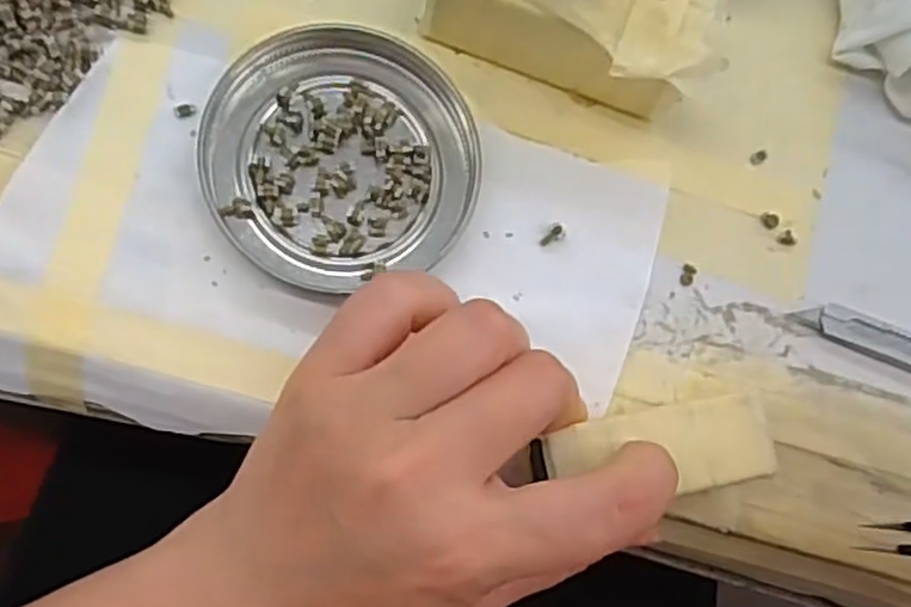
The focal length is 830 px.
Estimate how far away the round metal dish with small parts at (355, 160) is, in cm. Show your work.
Opposite edges: (196, 160), (481, 160)
Real span ≈ 8.4 cm
Span in pixels = 481 - 196 = 285 px
Depth = focal length × real span / span in pixels = 830 × 8.4 / 285 = 24.5 cm
